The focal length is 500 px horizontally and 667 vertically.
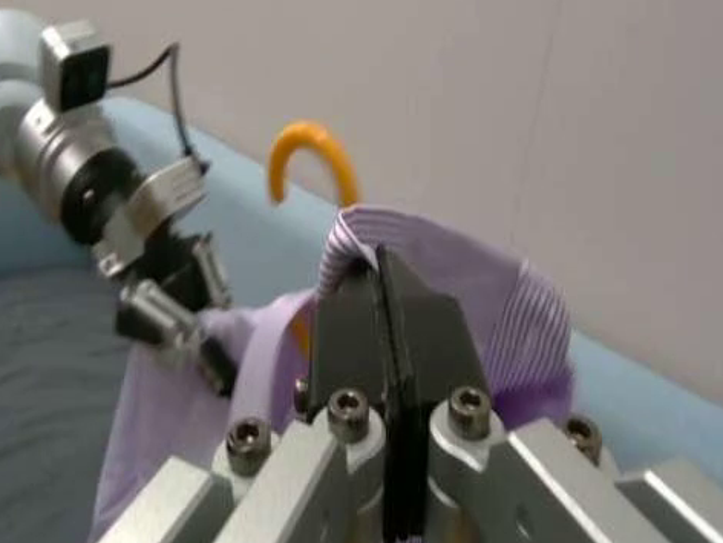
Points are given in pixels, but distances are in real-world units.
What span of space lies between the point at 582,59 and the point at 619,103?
57 mm

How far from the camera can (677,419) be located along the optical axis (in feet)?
1.952

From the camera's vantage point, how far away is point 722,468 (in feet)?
1.836

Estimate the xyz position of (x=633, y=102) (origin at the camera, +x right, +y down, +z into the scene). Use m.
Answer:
(0.309, -0.144, 0.587)

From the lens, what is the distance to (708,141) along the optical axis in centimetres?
55.7

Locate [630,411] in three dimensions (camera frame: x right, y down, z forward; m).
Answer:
(0.322, 0.126, 0.611)

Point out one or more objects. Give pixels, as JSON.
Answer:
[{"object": "hanger hook", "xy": [307, 132]}, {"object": "fabric", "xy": [487, 289]}]

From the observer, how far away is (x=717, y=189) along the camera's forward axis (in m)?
0.561

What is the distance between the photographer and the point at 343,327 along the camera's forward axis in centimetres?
11.7

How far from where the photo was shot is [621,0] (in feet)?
1.858

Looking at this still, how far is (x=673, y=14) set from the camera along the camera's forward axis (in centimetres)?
54.5

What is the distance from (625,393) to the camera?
2.034 ft
